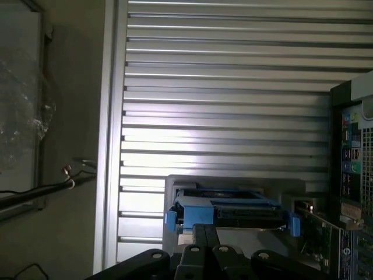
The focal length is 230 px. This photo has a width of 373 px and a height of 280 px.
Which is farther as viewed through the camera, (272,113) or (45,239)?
(45,239)

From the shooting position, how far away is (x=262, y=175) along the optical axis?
35.3 centimetres

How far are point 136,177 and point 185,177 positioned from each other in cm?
7.7

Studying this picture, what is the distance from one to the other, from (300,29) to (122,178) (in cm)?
36.8

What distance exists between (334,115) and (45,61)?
1393mm

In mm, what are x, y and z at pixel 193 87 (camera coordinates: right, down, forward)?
(12, -87, 363)

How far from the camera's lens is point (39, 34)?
116.6 centimetres

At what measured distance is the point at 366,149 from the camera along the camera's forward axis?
11.34 inches

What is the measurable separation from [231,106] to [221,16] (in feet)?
0.489

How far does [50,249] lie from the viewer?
1181mm

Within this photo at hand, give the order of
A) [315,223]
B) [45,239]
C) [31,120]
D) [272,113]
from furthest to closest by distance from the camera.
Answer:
[45,239] → [31,120] → [272,113] → [315,223]

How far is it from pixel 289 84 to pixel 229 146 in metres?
0.137

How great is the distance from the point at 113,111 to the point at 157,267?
0.310 m

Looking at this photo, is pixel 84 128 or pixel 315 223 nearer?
pixel 315 223

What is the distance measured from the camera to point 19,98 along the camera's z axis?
1.046 meters

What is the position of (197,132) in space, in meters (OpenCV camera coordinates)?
(0.018, -0.016, 0.359)

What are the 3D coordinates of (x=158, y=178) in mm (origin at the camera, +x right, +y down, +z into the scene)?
(-43, 56, 358)

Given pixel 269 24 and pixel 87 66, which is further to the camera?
pixel 87 66

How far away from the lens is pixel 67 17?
1.246 m

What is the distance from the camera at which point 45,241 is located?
1.185 metres

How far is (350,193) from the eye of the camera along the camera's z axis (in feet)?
1.027

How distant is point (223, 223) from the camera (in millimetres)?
198

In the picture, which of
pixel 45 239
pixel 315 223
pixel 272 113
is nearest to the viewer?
pixel 315 223
